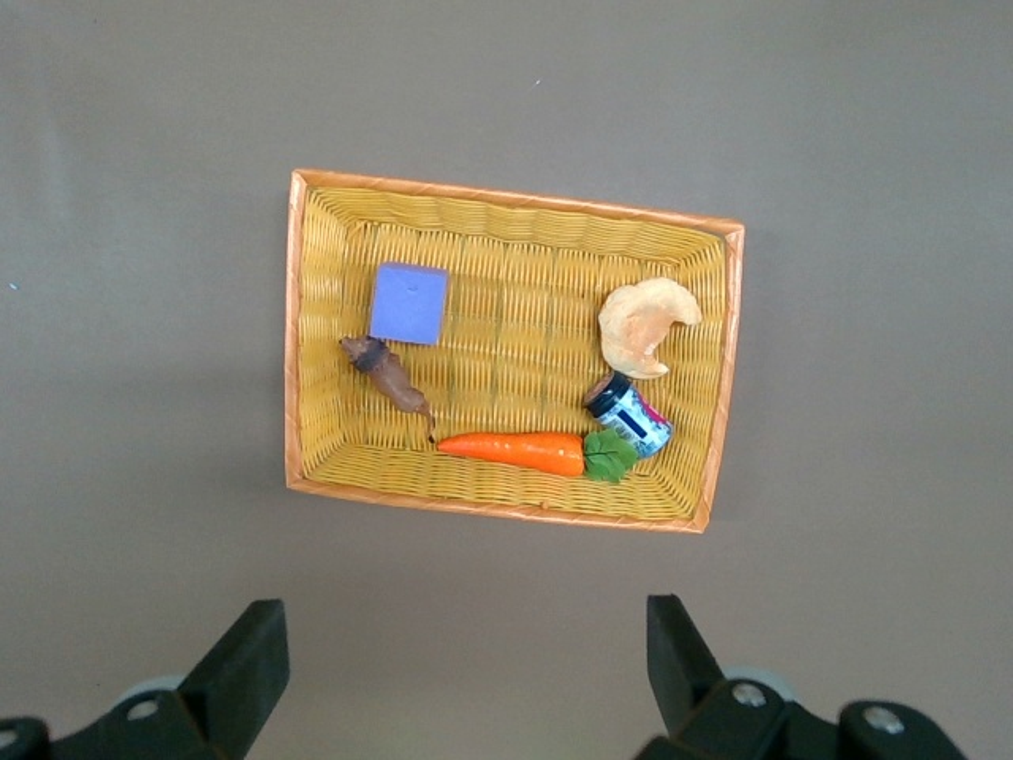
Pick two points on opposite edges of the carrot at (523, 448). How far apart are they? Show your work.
Real span ≈ 13.4 cm
Opposite edges: (444, 439), (583, 456)
Span in pixels = √((583 - 444)² + (456 - 439)²) = 140 px
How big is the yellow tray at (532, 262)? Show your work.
Real span ≈ 39.0 cm
Opposite edges: (287, 330), (731, 379)
Span in pixels = √((731 - 287)² + (379 - 330)²) = 447 px
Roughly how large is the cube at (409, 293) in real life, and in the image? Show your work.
Real span ≈ 6.7 cm
Opposite edges: (403, 341), (414, 264)
Span in pixels = √((414 - 403)² + (341 - 264)²) = 78 px
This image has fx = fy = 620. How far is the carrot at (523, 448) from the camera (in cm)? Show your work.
Depth = focal length · real span / span in pixels = 620 · 13.4 / 140 = 59.3 cm
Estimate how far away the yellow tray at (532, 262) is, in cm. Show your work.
Depth = focal length · real span / span in pixels = 620 · 39.0 / 447 = 54.1 cm
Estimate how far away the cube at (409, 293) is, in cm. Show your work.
Depth = focal length · real span / span in pixels = 620 · 6.7 / 78 = 53.3 cm
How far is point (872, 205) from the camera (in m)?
0.58
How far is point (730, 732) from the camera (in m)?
0.09
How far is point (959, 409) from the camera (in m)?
0.61
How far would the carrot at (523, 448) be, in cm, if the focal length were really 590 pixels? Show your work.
Depth = focal length · real span / span in pixels = 590 · 13.4 / 140 = 56.5 cm
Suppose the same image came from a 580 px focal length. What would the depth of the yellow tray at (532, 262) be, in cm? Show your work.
Depth = focal length · real span / span in pixels = 580 · 39.0 / 447 = 50.6 cm
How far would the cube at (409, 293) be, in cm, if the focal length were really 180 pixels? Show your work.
Depth = focal length · real span / span in pixels = 180 · 6.7 / 78 = 15.5 cm
